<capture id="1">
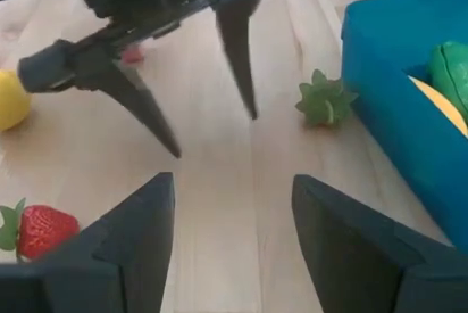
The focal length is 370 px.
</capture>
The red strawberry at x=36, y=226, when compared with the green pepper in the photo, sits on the left.
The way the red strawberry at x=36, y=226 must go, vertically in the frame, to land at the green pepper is up.
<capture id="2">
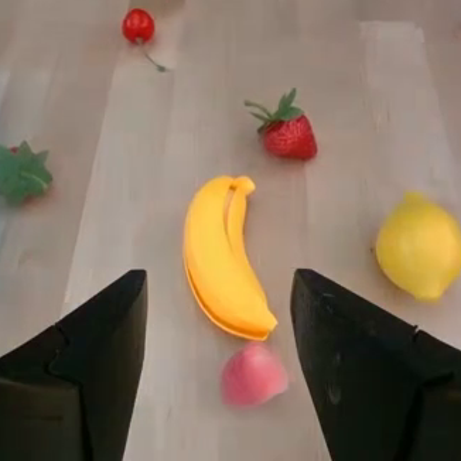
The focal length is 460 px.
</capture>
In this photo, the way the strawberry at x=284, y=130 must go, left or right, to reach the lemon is right.
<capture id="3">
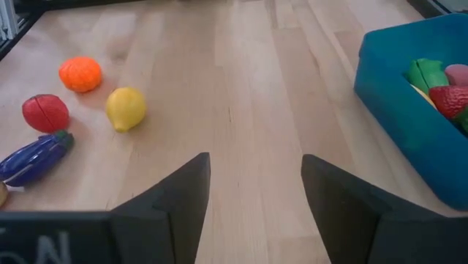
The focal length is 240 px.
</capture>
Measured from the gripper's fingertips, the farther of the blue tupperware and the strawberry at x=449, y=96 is the strawberry.
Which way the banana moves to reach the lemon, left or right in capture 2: right.
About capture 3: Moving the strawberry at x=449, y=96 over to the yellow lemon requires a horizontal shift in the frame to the left.
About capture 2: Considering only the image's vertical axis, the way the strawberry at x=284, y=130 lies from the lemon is up.
